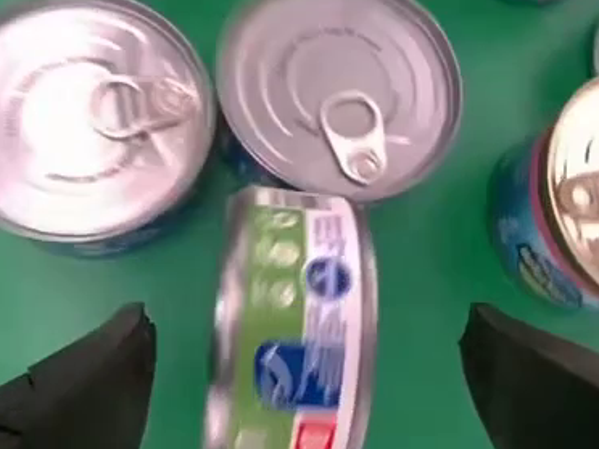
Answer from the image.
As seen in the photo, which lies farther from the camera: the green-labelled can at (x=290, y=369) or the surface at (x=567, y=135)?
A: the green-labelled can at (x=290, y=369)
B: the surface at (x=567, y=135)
B
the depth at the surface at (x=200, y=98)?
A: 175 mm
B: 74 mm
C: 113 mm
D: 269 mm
A
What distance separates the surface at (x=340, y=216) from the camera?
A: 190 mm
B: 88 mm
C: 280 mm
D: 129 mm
D
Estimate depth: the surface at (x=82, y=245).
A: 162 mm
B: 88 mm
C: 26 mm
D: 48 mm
A
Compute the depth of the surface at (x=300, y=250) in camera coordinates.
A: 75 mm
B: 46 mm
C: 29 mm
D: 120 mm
D
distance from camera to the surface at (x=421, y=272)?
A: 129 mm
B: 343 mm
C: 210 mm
C
